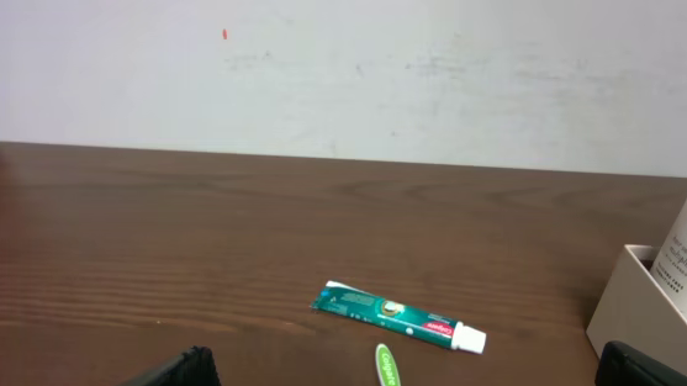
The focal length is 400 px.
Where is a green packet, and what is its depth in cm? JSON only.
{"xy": [343, 301], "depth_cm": 33.4}
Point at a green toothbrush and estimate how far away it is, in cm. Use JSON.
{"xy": [385, 359], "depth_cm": 28.0}
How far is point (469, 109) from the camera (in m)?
0.579
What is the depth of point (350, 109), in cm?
57.4
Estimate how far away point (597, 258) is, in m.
0.437
